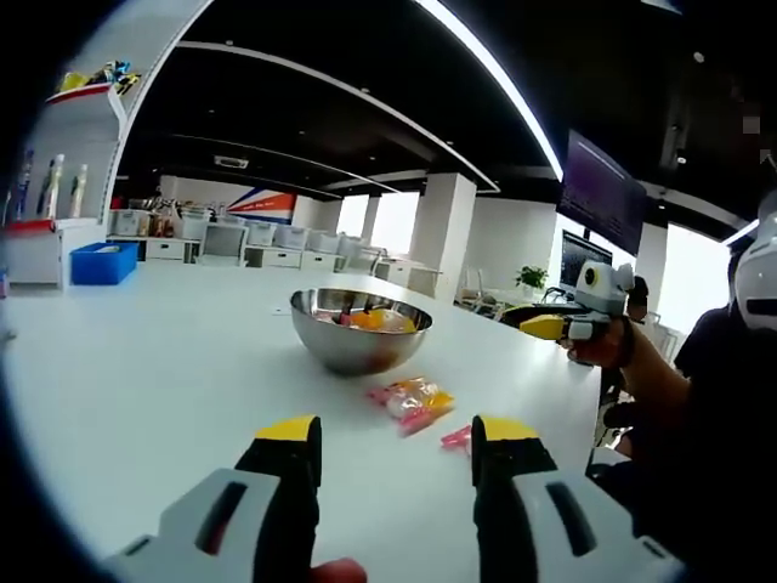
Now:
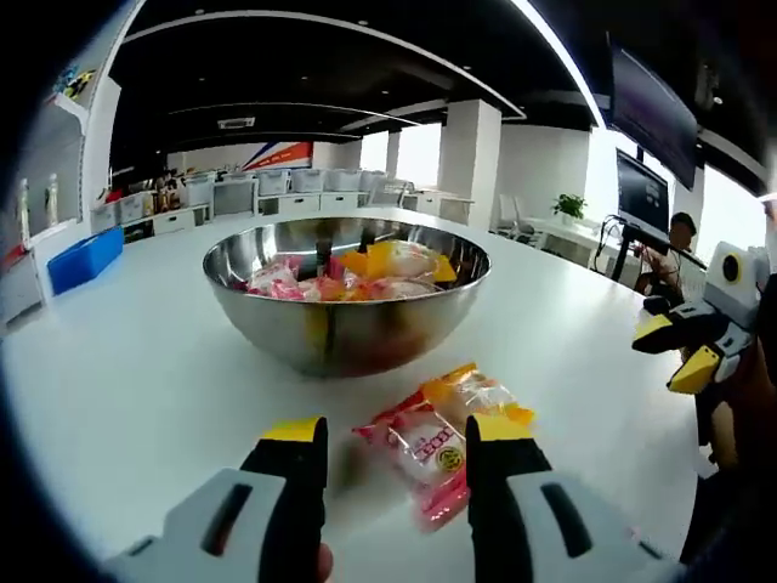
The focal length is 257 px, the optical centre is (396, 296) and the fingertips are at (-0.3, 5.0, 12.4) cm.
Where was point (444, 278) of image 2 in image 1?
[410, 330]
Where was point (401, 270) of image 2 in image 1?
[387, 324]
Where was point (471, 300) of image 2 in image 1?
[422, 338]
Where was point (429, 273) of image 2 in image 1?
[402, 328]
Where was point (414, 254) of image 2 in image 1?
[394, 317]
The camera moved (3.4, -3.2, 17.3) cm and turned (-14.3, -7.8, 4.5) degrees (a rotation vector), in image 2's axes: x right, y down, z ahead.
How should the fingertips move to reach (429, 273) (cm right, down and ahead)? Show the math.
Match in image 1: (402, 328)
Lens distortion: too large to triangulate
Estimated depth ≈ 19.3 cm
Right of the camera = (x - centre x) * depth / focal length = (429 - 396) * 19.3 / 257 = 2.5 cm
Down from the camera = (y - centre y) * depth / focal length = (273 - 296) * 19.3 / 257 = -1.7 cm
Offset = (right, down, depth) - fingertips = (2.5, -1.7, 19.3) - (-0.3, 5.0, 12.4) = (2.8, -6.7, 6.9) cm
If I closed now, would that point be between the fingertips? no
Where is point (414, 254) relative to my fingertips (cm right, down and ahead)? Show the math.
Match in image 1: (394, 317)
Lens distortion: too large to triangulate
Estimated depth ≈ 19.6 cm
Right of the camera = (x - centre x) * depth / focal length = (414 - 396) * 19.6 / 257 = 1.4 cm
Down from the camera = (y - centre y) * depth / focal length = (254 - 296) * 19.6 / 257 = -3.2 cm
Offset = (right, down, depth) - fingertips = (1.4, -3.2, 19.6) - (-0.3, 5.0, 12.4) = (1.7, -8.2, 7.2) cm
If I closed now, would that point be between the fingertips? no
